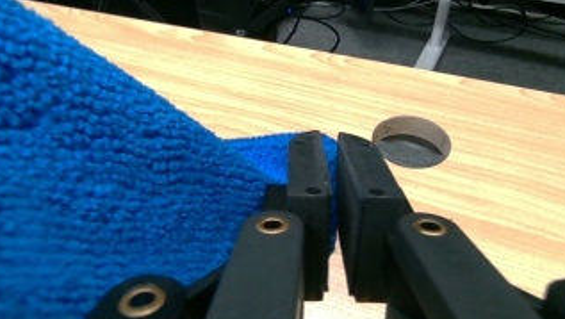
From where this photo was taken, how far away is the point at <293, 93>?
(A) 29.5 centimetres (B) 42.9 centimetres
(A) 29.5 centimetres
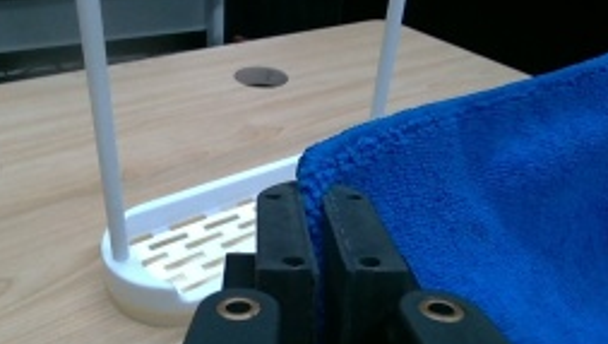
From where this photo was taken, how far away is the point at <294, 251>?
(A) 3.8 centimetres (B) 8.2 centimetres (C) 37.9 centimetres (D) 17.7 centimetres
(B) 8.2 centimetres
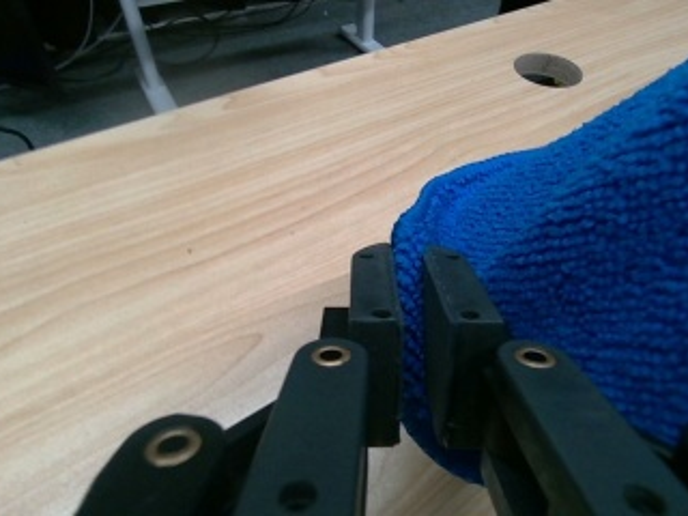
From where this photo was taken, how far away is the point at <330, 398>?
(A) 40.9 centimetres (B) 6.2 centimetres (C) 11.6 centimetres (D) 21.8 centimetres
(B) 6.2 centimetres
